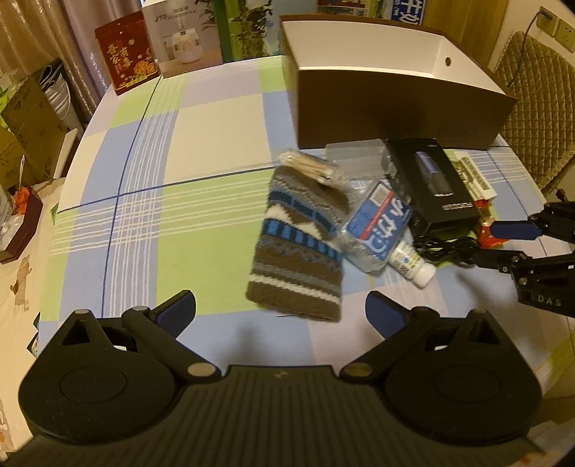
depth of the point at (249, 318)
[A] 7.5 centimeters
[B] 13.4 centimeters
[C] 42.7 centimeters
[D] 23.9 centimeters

[D]

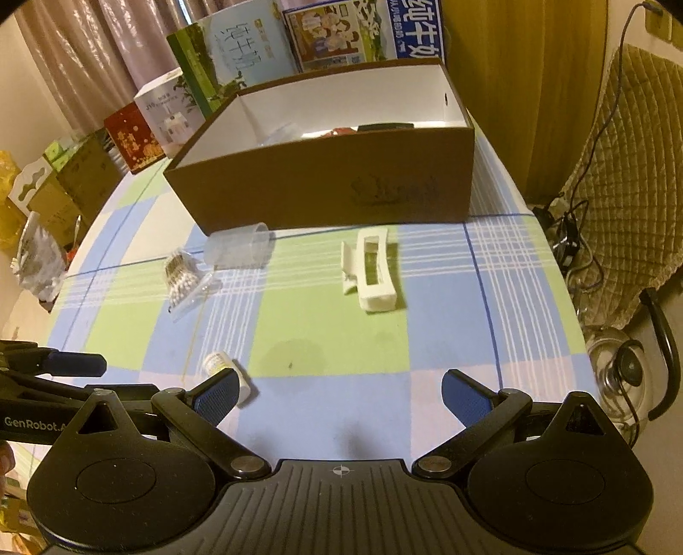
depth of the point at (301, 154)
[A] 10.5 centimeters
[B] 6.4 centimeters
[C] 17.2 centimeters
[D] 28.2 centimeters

[D]

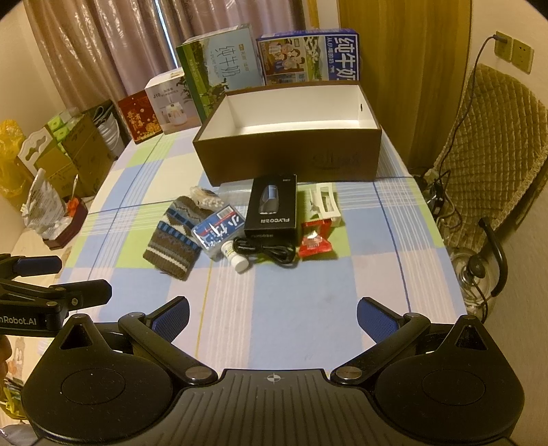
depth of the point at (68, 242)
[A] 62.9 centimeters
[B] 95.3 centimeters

[B]

